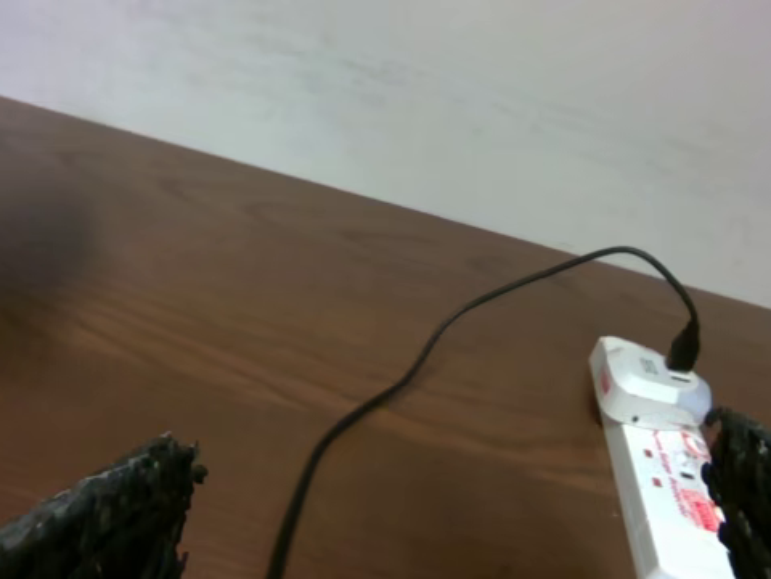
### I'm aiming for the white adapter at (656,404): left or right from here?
Right

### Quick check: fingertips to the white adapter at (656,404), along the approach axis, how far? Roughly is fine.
19 centimetres

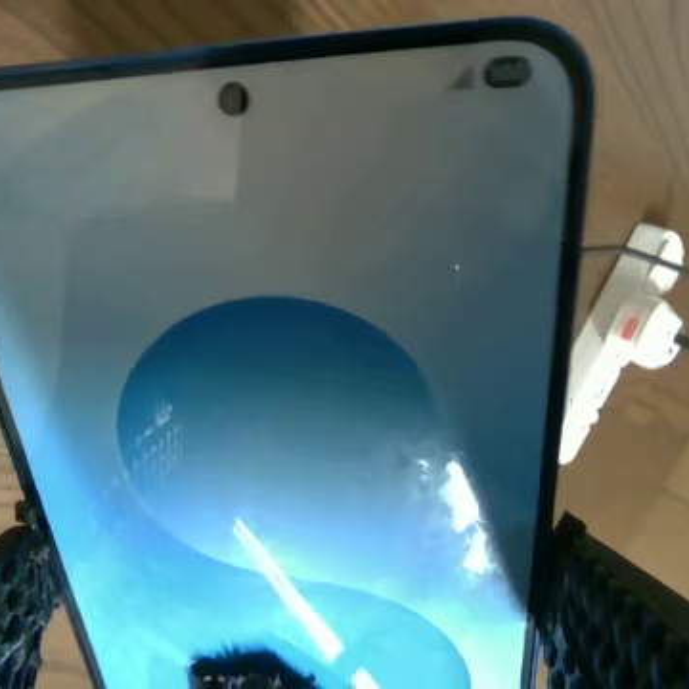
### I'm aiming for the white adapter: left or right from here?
Right

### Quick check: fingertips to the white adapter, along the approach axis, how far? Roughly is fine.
35 centimetres

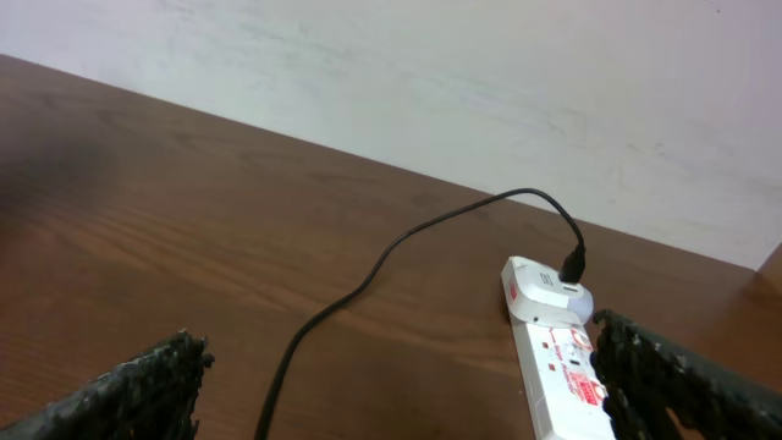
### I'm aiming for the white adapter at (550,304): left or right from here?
Right

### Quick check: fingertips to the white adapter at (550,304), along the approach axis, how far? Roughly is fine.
20 centimetres

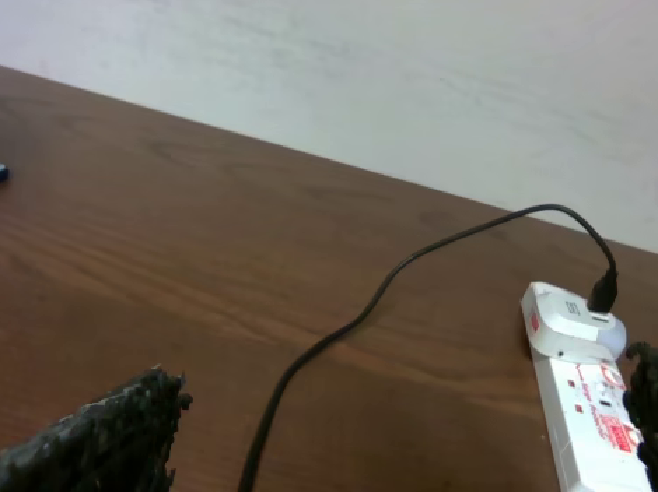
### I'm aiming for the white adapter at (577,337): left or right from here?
Right

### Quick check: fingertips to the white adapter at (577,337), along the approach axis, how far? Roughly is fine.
20 centimetres

